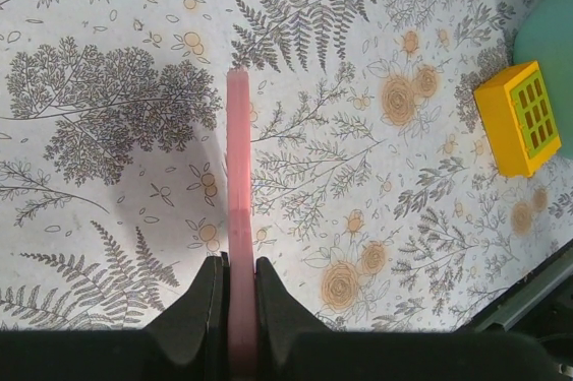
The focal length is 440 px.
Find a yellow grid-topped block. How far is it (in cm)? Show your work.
Location: (514, 106)
Endpoints: (487, 132), (552, 111)
Apparent size = sqrt((552 - 487)^2 + (132 - 111)^2) = 68 px
Real size ≈ 7.0 cm
Distance = focal length * real size / apparent size = 440 * 7.0 / 68 = 45.3 cm
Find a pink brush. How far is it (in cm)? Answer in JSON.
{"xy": [247, 359], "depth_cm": 10.0}
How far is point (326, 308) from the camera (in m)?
0.36
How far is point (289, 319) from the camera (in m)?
0.09
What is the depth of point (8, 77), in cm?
24.6
